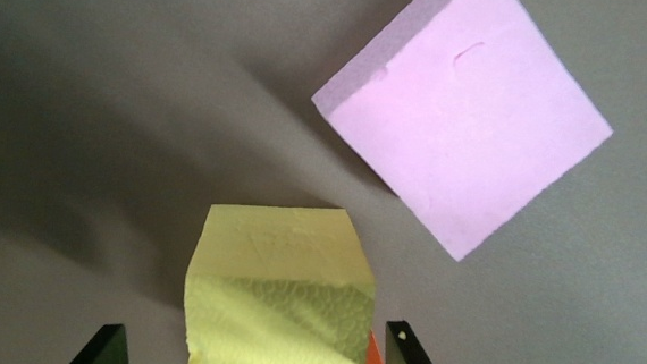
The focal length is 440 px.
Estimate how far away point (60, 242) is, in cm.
19.4
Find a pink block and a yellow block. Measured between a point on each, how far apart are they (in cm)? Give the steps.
Pink block: at (459, 103), depth ≈ 12.4 cm
Yellow block: at (279, 280), depth ≈ 13.6 cm
Gap across the image ≈ 7.4 cm
Depth gap = 13.6 - 12.4 = 1.2 cm
Distance = sqrt(gap across the image^2 + depth gap^2) = sqrt(7.4^2 + 1.2^2) = 7.5 cm
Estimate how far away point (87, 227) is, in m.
0.192
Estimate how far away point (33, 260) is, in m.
0.196
